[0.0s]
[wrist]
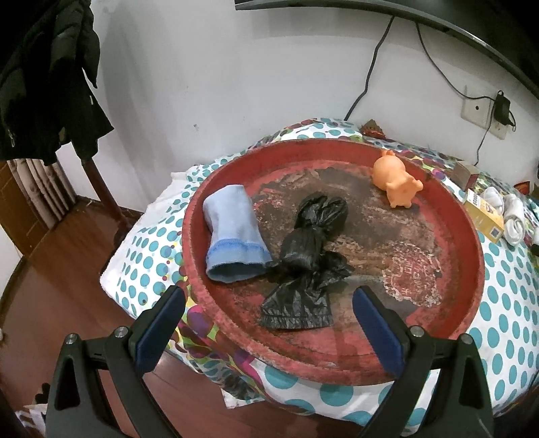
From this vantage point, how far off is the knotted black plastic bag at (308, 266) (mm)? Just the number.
144
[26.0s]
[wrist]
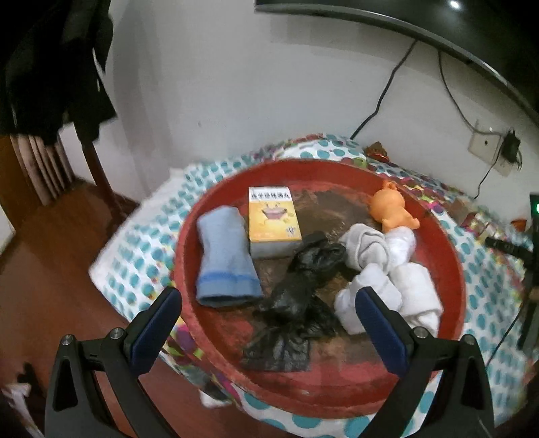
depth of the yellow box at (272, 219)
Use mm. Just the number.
217
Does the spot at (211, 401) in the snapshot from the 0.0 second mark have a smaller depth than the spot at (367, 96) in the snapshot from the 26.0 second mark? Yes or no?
No
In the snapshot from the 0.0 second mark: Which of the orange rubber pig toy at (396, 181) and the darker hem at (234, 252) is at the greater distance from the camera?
orange rubber pig toy
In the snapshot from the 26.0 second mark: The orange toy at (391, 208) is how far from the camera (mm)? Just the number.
224
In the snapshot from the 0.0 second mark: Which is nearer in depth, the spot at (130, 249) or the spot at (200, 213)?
spot at (200, 213)
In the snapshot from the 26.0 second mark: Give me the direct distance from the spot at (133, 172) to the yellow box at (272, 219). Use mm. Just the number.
1012
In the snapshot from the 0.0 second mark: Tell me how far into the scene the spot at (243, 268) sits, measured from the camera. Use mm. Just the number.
176
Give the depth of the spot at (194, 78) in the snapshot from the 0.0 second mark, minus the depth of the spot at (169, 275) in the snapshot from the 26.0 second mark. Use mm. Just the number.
116
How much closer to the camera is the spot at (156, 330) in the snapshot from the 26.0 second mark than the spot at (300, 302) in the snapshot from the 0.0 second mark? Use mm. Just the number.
77
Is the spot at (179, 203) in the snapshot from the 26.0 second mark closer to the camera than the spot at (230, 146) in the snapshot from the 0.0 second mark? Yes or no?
Yes
